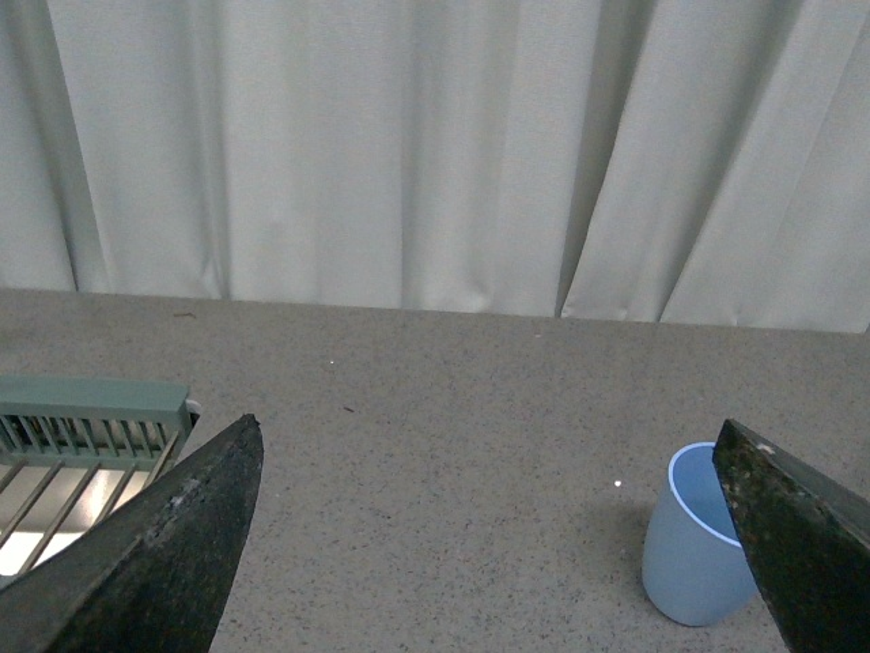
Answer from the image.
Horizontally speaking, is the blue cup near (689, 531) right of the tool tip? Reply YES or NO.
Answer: YES
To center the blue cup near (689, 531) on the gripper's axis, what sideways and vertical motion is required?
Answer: Move 5.3 in to the right and 7.0 in down.
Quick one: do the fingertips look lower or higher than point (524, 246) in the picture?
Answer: In the picture, the fingertips appear lower than point (524, 246).
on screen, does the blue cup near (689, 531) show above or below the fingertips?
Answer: The blue cup near (689, 531) appears below the fingertips in the frame.
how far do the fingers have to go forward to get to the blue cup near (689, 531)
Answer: Looks like 5.1 in.
